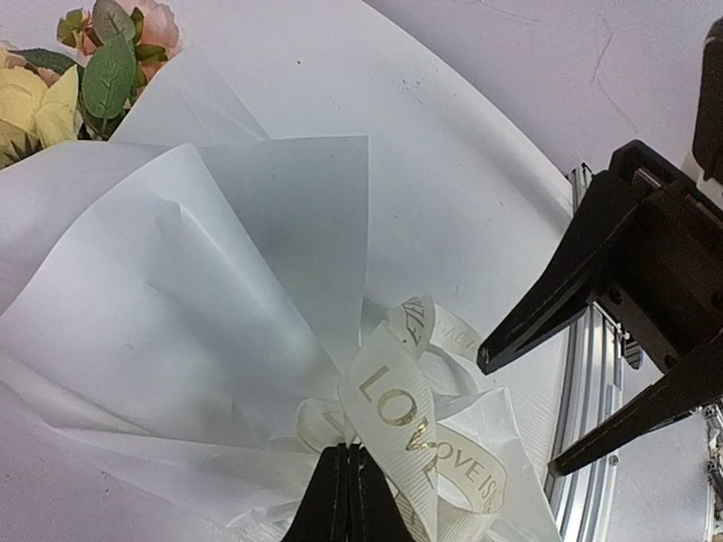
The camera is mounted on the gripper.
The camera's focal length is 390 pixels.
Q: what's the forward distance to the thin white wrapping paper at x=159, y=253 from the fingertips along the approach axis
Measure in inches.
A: Around 0.8 inches
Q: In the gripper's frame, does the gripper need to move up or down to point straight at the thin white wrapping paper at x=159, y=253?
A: Up
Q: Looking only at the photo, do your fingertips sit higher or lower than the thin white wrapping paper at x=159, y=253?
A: Lower
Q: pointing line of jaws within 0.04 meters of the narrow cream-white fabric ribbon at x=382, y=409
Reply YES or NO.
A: YES
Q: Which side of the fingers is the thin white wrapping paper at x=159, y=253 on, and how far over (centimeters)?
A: 5.0 centimeters to the left
